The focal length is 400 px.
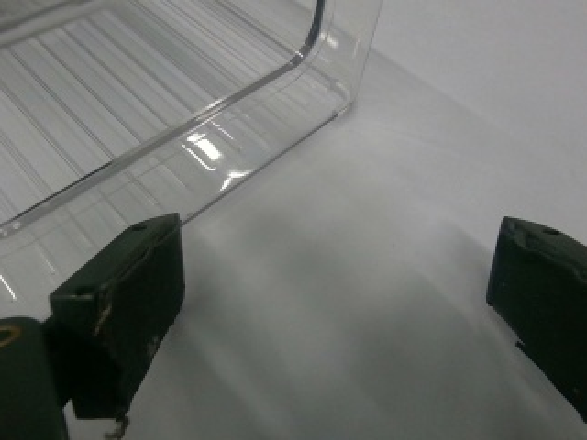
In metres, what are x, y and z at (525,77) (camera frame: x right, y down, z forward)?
(0.099, -0.061, 0.168)

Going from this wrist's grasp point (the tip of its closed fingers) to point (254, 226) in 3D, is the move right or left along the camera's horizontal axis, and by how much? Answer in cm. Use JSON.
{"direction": "left", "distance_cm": 2.2}

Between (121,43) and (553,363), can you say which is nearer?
(553,363)

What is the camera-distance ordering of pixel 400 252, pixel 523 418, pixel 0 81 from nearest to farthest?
pixel 523 418 → pixel 400 252 → pixel 0 81

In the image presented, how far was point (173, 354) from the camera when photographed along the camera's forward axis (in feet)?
0.331

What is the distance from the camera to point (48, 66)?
0.493 ft

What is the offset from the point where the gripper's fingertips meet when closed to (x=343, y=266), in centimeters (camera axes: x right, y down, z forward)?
(0.5, 0.7, 0.4)

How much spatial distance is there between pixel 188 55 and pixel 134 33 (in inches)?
1.02

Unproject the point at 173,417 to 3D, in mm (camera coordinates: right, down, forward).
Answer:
(-28, 46, 94)

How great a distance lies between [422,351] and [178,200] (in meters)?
0.083

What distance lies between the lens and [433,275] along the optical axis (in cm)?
11.7

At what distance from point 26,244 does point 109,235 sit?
0.022 meters

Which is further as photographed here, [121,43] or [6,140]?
[121,43]

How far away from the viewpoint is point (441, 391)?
10.1 cm

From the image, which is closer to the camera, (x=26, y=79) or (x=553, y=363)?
(x=553, y=363)

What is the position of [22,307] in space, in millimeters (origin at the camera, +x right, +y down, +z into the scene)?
(-71, 23, 105)

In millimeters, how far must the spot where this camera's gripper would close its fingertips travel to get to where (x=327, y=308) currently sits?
18

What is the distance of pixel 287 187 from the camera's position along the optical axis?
130mm

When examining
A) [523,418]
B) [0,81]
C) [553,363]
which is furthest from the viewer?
[0,81]

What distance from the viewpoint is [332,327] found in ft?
0.352

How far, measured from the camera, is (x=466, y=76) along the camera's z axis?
0.165 m

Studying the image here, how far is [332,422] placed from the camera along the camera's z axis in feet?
0.313

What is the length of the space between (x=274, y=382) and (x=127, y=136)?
9.4 cm

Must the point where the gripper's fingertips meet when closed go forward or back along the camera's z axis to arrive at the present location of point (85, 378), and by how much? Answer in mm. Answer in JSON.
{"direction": "back", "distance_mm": 53}

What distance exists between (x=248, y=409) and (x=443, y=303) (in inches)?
2.37

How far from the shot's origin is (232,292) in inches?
4.34

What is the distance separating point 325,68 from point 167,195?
83 millimetres
